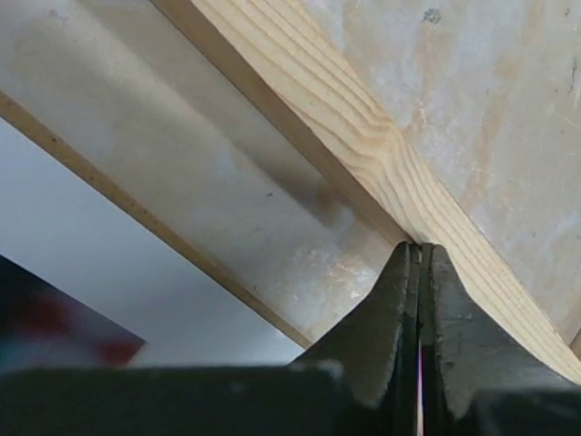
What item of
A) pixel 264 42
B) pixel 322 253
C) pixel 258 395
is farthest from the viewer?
pixel 322 253

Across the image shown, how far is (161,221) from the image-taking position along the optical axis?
0.130m

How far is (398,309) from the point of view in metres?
0.101

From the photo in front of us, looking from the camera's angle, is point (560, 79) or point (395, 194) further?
point (560, 79)

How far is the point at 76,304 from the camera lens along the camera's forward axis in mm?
123

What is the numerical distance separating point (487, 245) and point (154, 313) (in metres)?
0.083

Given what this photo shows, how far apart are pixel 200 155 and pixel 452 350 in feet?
0.225

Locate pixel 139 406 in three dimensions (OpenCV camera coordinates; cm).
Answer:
(-0.8, 1.0, 3.5)

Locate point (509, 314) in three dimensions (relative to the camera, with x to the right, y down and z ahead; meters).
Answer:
(0.064, 0.029, 0.175)

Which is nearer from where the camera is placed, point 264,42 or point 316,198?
point 264,42

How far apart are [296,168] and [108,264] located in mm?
44

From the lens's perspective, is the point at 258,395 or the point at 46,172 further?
the point at 46,172

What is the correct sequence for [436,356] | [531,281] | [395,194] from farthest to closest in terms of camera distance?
[531,281] → [395,194] → [436,356]

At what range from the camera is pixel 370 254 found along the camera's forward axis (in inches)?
6.51

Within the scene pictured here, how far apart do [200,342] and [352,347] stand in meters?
0.060

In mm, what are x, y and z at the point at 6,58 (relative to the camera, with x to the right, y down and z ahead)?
(-44, -25, 107)

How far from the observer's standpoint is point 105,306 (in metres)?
0.126

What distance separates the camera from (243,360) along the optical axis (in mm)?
149

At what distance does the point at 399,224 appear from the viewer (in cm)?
13.8

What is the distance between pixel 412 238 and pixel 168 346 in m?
0.057

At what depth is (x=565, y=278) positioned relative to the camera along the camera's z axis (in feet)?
0.752

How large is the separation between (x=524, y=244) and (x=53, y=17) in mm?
158

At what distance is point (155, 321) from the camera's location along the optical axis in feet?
0.435
